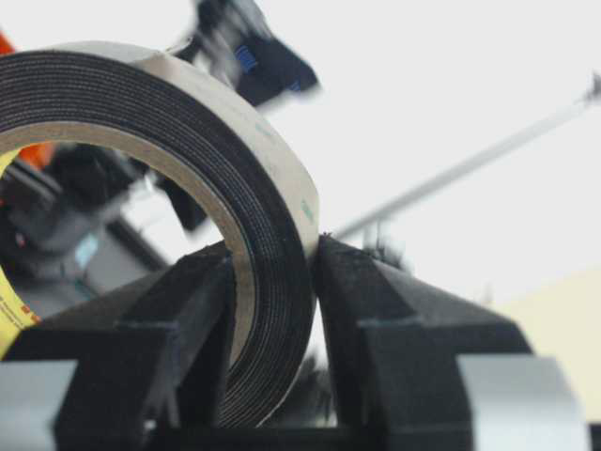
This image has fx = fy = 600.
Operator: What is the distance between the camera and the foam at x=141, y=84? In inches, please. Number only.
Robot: 4.8
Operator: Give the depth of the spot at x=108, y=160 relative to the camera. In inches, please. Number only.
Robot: 26.9
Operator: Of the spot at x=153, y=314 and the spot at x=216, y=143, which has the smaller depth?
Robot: spot at x=153, y=314
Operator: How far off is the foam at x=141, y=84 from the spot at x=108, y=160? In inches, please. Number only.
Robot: 23.2
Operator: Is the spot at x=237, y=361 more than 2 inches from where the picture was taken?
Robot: yes
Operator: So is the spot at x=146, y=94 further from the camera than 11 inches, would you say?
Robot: no
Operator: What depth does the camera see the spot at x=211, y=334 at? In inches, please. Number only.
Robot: 5.0
